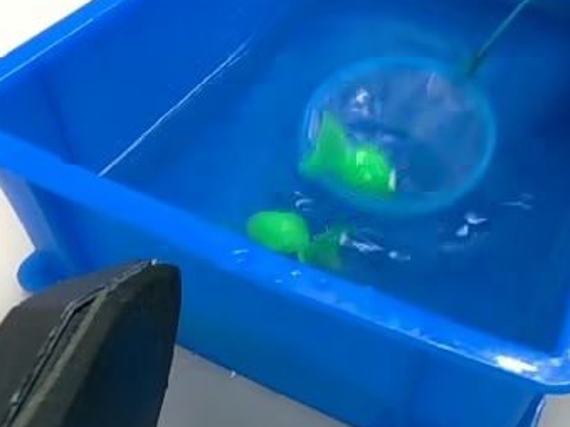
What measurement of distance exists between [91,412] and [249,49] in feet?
0.860

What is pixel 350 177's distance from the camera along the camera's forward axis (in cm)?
25.6

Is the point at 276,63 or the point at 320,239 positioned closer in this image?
the point at 320,239

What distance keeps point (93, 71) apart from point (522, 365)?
0.174 meters

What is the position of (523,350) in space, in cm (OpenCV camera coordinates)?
(5.1, 3.0, 13.6)

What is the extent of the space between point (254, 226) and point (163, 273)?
5.85 inches

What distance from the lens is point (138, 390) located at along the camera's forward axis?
8.0 centimetres

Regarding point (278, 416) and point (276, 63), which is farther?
point (276, 63)

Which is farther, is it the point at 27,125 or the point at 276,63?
the point at 276,63

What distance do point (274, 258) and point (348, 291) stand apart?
19mm

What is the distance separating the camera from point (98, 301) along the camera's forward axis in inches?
3.00

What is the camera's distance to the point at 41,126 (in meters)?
0.225

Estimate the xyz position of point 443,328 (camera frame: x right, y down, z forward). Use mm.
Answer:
(35, 25, 142)

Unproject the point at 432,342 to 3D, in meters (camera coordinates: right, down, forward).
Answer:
(0.032, 0.028, 0.139)

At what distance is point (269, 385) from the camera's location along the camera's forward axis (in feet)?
0.713

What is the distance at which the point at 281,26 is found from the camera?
33.1 cm

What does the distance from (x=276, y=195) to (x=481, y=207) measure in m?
0.081

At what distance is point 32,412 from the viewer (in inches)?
2.41

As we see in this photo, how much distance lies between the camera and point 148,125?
26.9 cm

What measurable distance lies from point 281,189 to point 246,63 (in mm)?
74

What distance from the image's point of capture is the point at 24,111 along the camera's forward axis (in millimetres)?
219
